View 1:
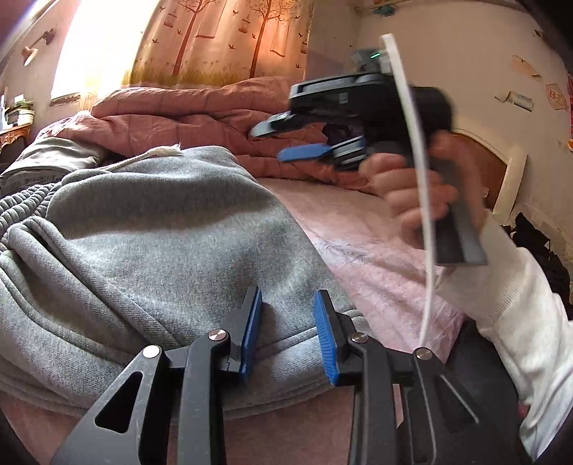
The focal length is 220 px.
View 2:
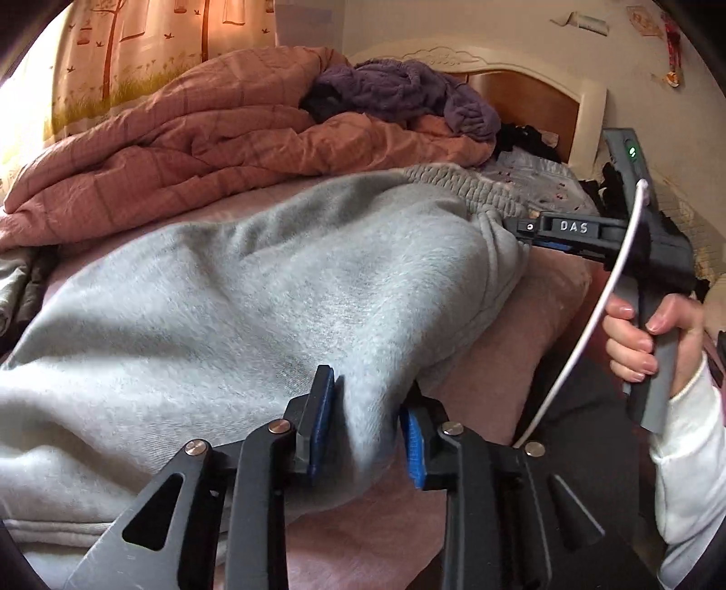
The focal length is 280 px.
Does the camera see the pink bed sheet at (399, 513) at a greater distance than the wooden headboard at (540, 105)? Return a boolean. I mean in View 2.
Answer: False
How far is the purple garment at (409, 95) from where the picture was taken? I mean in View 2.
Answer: Close to 57.9 cm.
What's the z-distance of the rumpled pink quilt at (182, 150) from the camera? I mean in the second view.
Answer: Looks like 35.6 cm.
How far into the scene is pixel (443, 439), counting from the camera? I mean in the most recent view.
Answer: Around 7.3 cm.
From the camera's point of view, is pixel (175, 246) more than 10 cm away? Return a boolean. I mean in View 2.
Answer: True
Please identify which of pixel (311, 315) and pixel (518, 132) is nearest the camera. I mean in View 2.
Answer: The nearer one is pixel (311, 315).
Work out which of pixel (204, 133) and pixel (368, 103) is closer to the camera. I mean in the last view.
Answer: The closer one is pixel (204, 133).
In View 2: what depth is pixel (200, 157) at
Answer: 37.7 cm.
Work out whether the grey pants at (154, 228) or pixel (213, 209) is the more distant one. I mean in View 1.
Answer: That would be pixel (213, 209).
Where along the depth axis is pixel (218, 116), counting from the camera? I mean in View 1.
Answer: Maybe 46.1 cm.
